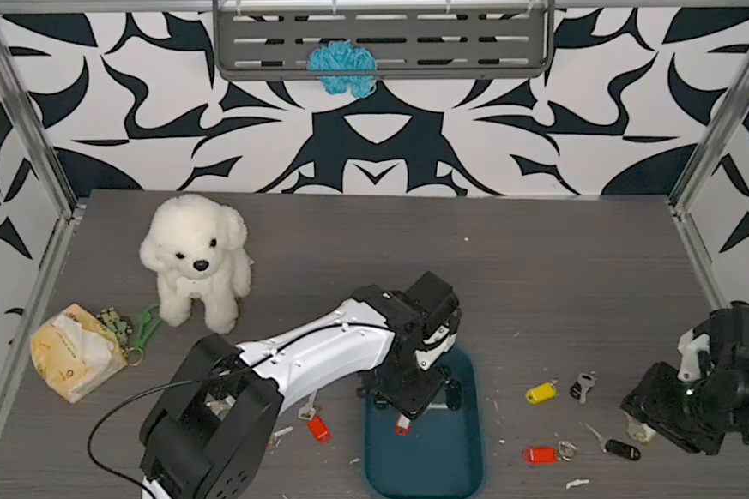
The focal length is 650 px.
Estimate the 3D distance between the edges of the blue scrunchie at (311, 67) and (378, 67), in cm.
9.6
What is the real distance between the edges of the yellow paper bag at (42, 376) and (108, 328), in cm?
11.5
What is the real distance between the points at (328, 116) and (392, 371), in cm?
52.4
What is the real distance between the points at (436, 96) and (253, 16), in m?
0.33
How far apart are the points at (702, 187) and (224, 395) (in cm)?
103.9
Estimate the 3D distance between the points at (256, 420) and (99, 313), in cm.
60.3
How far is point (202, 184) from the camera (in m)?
1.24
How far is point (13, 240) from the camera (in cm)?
110.1
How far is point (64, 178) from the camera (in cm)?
121.3
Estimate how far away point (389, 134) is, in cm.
116.2
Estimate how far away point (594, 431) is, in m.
0.94
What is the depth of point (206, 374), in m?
0.54
